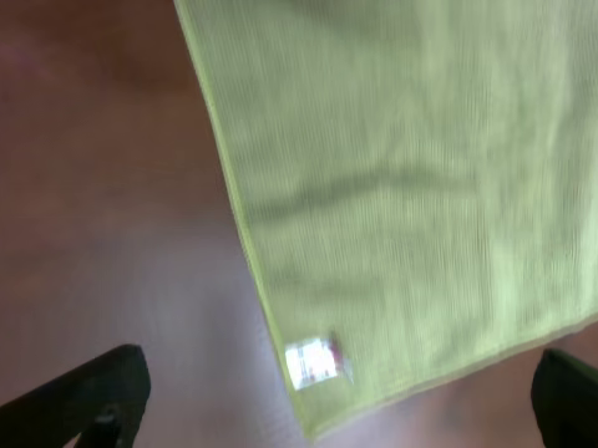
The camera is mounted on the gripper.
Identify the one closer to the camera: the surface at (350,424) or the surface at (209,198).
surface at (209,198)
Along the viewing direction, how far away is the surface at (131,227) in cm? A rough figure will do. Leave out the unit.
21
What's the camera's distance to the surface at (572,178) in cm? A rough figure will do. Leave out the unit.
25
